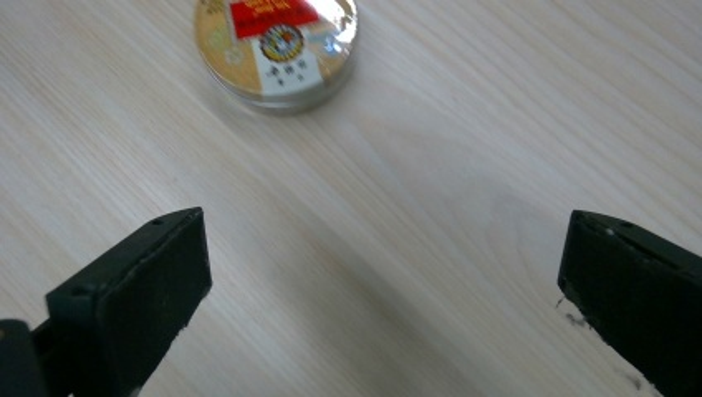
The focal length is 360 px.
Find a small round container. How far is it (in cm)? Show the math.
Location: (277, 45)
Edges: (202, 56), (353, 56)
Apparent size = 353 - 202 = 151 px
Real size: about 6.5 cm
Distance from the camera = focal length * real size / apparent size = 360 * 6.5 / 151 = 15.5 cm
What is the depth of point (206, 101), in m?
0.168
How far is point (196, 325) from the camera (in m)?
0.153
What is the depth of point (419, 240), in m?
0.161
